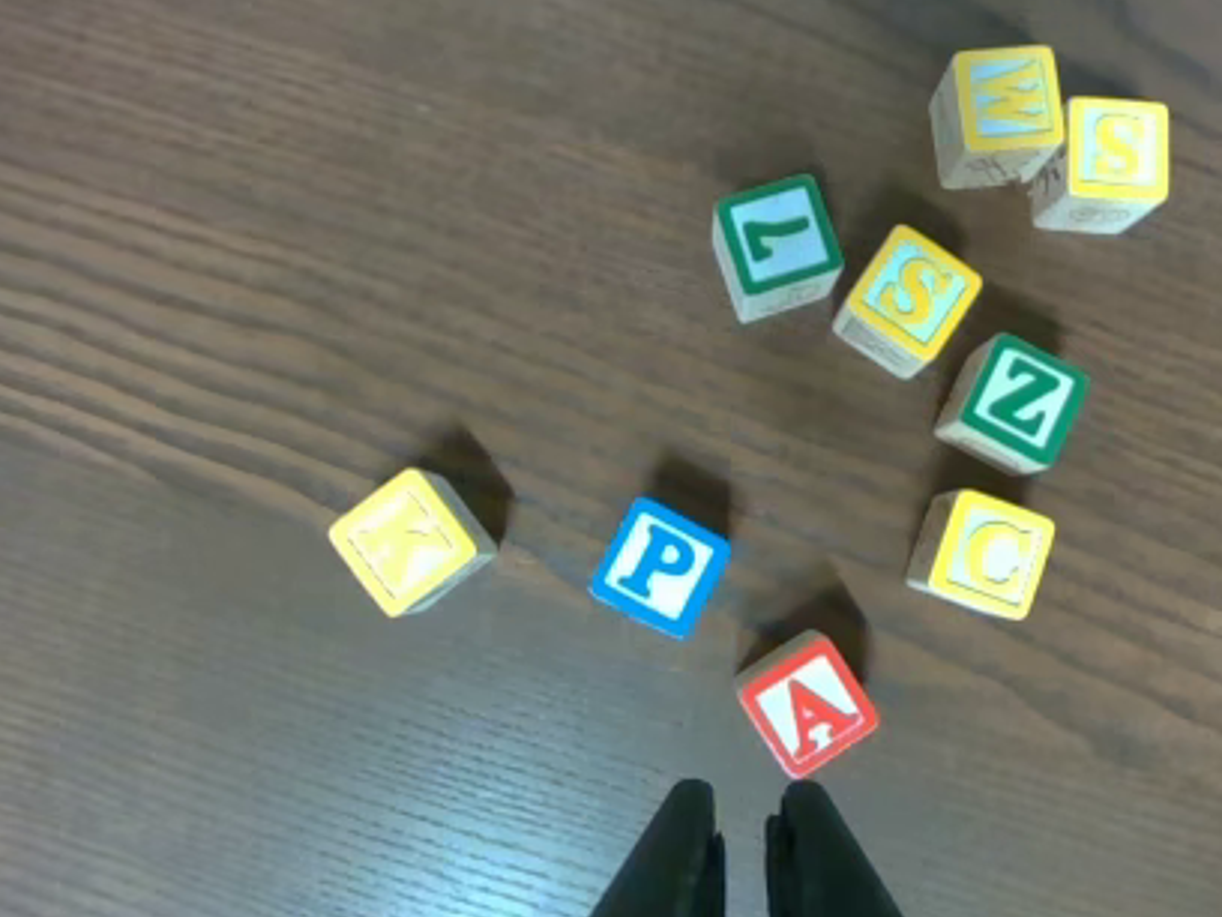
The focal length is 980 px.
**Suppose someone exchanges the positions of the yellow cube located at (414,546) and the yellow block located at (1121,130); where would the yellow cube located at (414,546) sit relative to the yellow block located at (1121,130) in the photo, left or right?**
right

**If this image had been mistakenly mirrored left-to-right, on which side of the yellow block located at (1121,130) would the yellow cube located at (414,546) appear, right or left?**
right

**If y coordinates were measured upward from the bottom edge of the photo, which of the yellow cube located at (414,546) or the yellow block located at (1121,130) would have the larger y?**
the yellow block

